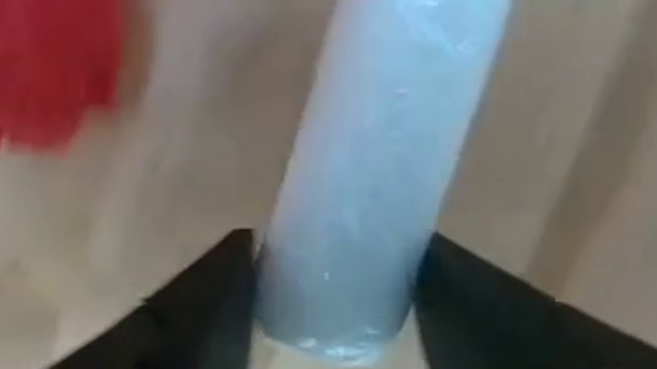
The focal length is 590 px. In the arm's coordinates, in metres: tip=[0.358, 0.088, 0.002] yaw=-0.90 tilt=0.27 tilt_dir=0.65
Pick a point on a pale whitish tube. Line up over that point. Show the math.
Pale whitish tube: pixel (388, 109)
Spot straight below the gripper: (348, 265)
Error right in the image ≈ 0.003 m
Error up in the image ≈ 0.028 m
Image right, in the arm's axes = (cos(yaw), sin(yaw)) = (cos(-0.90), sin(-0.90)) = (0.622, -0.783)
Image up, in the arm's axes = (-sin(yaw), cos(yaw)) = (0.783, 0.622)
Move = error right × image right + error up × image up = 0.003 × (0.622, -0.783) + 0.028 × (0.783, 0.622) = (0.024, 0.015) m
Goal = tip + move = (0.358, 0.088) + (0.024, 0.015) = (0.382, 0.103) m
Length of the move = √(0.024² + 0.015²) = 0.028 m
Lined up already (within 0.02 m)? 0.028 ≥ 0.02, so no
